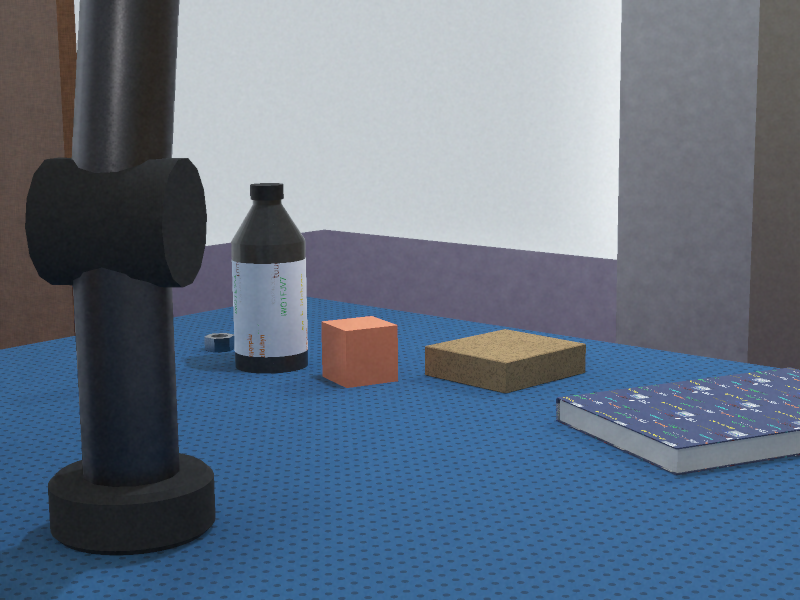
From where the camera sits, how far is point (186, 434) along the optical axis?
99.7cm

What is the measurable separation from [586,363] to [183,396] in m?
0.367

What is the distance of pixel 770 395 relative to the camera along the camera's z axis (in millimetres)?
1017

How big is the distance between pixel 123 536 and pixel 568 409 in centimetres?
38.9

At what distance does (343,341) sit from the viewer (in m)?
1.131

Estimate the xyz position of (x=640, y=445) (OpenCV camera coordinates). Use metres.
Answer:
(0.167, 0.101, 0.924)

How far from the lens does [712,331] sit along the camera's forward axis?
3.049 m

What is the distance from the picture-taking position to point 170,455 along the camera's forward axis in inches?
30.51

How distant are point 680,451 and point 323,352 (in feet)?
1.266

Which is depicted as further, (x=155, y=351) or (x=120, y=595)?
(x=155, y=351)

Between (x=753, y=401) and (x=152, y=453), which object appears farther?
(x=753, y=401)

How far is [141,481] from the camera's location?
0.763 m

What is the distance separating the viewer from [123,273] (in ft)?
2.429

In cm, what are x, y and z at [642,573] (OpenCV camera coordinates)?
(13.0, 14.7, 71.6)

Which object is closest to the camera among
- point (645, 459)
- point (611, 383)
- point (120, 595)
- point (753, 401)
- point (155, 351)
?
point (120, 595)

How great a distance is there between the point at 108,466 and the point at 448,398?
39.4cm

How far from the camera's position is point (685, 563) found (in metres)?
0.730
